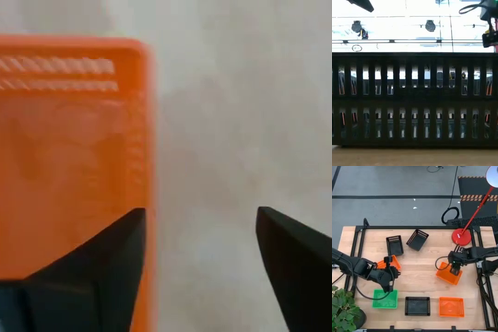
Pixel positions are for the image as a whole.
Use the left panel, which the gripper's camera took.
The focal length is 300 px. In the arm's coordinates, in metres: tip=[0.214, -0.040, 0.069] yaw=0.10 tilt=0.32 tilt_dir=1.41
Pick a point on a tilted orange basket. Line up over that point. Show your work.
Tilted orange basket: pixel (14, 156)
Spot straight below the gripper: (178, 191)
Error right in the picture ≈ -0.097 m
Error up in the picture ≈ 0.023 m
Picture right, in the arm's axes = (cos(yaw), sin(yaw)) = (cos(0.10), sin(0.10)) = (0.995, 0.100)
Picture up, in the arm's axes = (-sin(yaw), cos(yaw)) = (-0.100, 0.995)
Move = error right × picture right + error up × picture up = -0.097 × (0.995, 0.100) + 0.023 × (-0.100, 0.995) = (-0.099, 0.013) m
Target = tip + move = (0.214, -0.040) + (-0.099, 0.013) = (0.115, -0.027) m
Length of the move = √((-0.099)² + 0.013²) = 0.100 m
Lined up before moving (within 0.02 m)? 0.100 ≥ 0.02, so no
